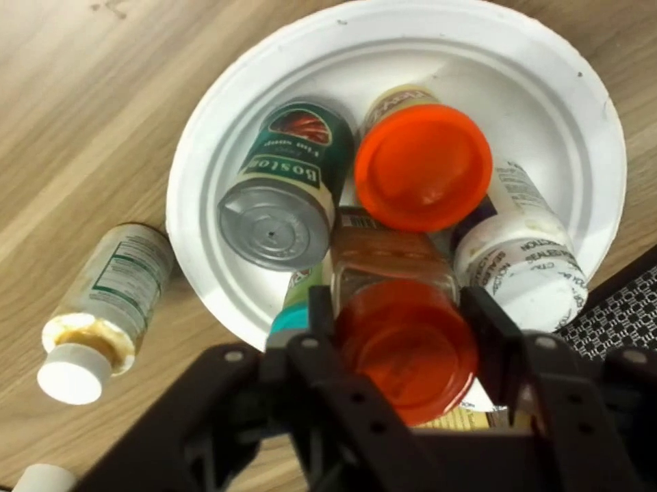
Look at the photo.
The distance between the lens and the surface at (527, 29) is 19.4 centimeters.
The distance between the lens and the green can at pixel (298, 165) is 18.6 centimeters.
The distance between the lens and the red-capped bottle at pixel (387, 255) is 17.8 centimeters.
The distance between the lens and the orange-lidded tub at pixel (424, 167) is 19.0 centimeters.
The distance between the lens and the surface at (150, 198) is 26.3 centimeters.
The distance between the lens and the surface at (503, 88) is 22.1 centimeters.
